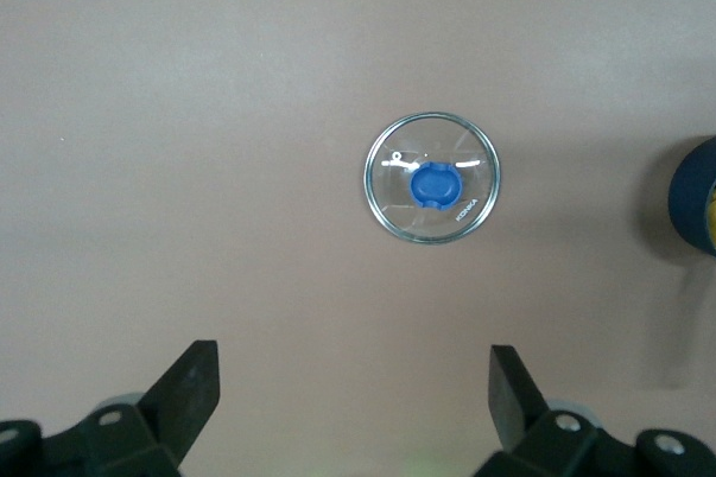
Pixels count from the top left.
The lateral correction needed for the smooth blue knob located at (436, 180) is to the right.
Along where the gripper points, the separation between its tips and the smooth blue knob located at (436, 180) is 37.8 centimetres.
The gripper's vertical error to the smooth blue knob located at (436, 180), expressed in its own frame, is 4.8 centimetres up.
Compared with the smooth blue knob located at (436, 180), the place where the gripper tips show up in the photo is lower.
